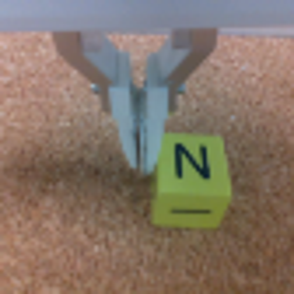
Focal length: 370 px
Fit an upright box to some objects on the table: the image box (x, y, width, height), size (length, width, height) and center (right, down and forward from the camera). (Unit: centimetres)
1. yellow letter cube: [150, 133, 81, 95], [3.6, 3.6, 3.5], [2.0, 1.9, 18.9] cm

